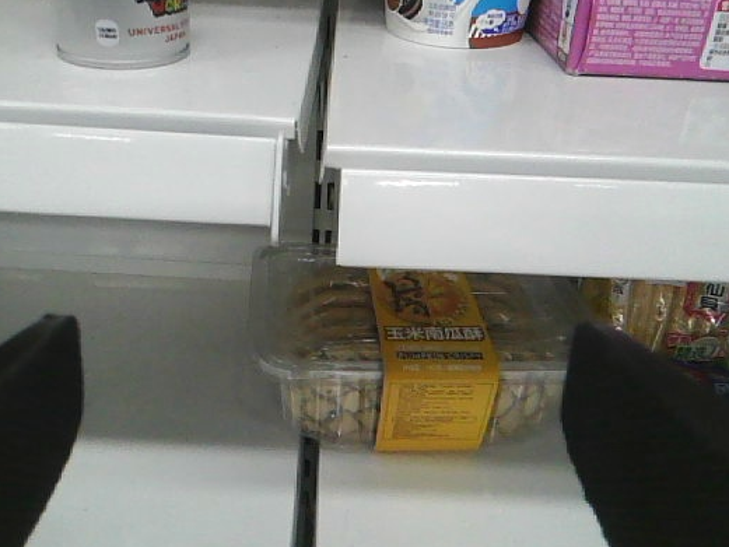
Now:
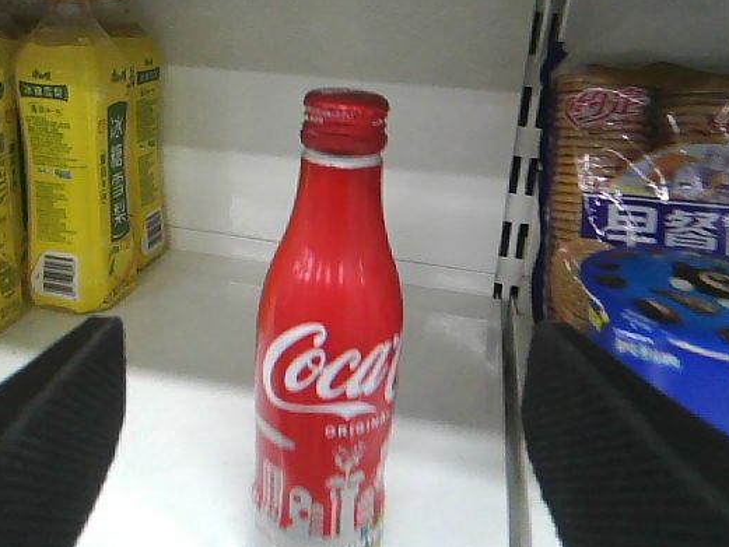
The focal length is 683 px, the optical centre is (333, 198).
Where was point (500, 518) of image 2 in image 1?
[309, 28]
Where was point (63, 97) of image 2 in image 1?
out of view
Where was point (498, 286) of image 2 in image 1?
out of view
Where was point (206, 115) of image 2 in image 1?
out of view
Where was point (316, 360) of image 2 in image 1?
out of view
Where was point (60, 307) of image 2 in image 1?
out of view
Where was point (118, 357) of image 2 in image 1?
on the gripper
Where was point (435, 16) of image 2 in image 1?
out of view
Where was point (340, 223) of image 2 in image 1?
out of view
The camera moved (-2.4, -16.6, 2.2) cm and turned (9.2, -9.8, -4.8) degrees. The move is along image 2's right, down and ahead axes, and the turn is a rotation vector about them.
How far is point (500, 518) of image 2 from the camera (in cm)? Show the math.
Same point in image 1: (309, 28)
Lens distortion: small
Corrected for the turn = (309, 28) rotated by (-9.2, 9.8, 4.8) degrees = (435, 143)
Disparity in y = 143 - 518 = -375 px
Pixels from centre = 143 - 198 = -55 px
Depth = (focal length × move down - pixels from centre × move ahead) / disparity = (683 × (-16.6) - (-55) × 2.2) / (-375) = (-11337.8 - (-121)) / (-375) = -11216.8 / (-375) = 29.9 cm
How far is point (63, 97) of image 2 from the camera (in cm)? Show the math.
Same point in image 1: out of view, so can't triangulate
Depth by eye ≈ 40.6 cm
